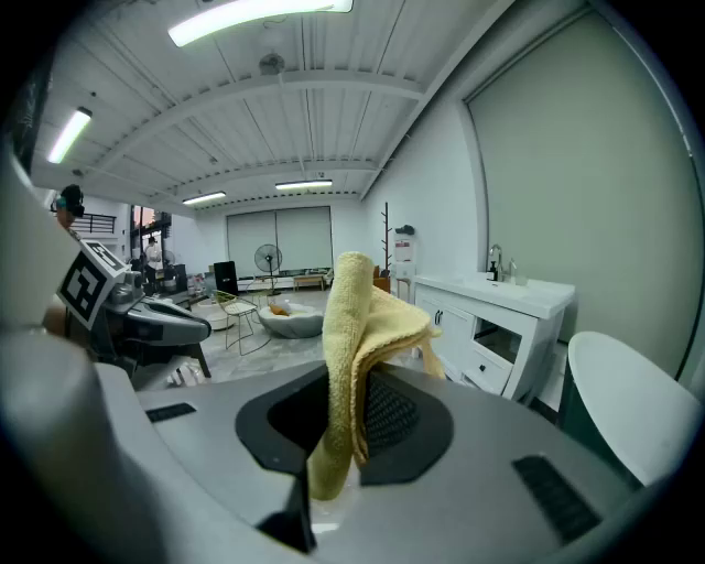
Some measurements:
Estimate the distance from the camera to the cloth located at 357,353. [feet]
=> 0.3 ft
